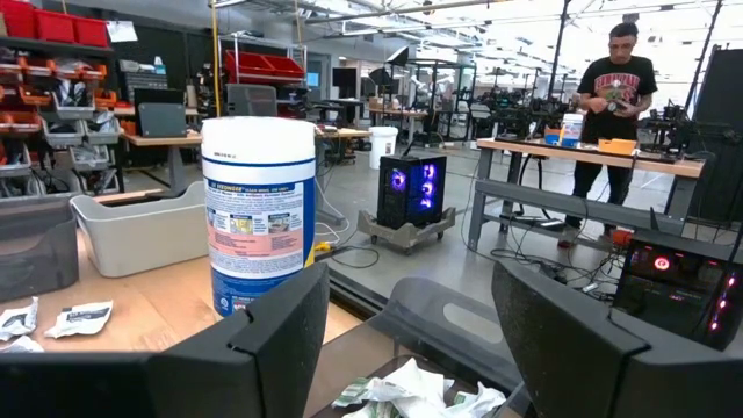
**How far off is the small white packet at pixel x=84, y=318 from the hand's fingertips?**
0.445 m.

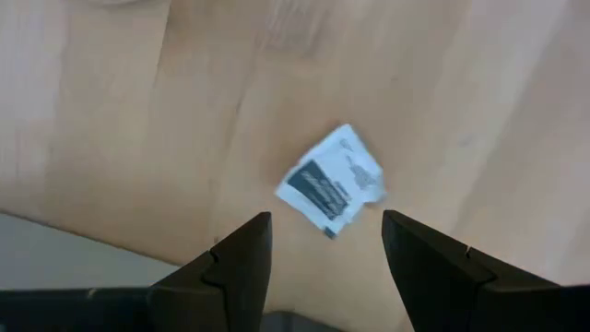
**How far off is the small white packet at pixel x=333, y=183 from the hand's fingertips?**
0.058 m.

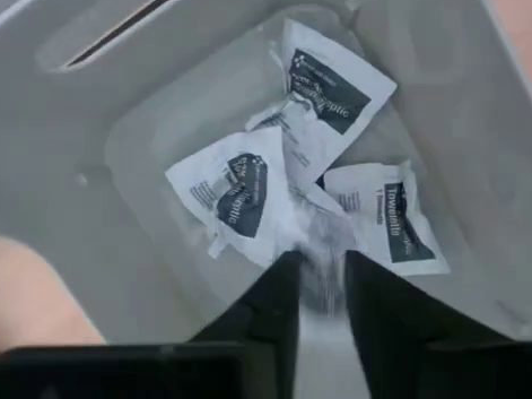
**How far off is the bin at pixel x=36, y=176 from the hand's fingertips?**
0.098 m.

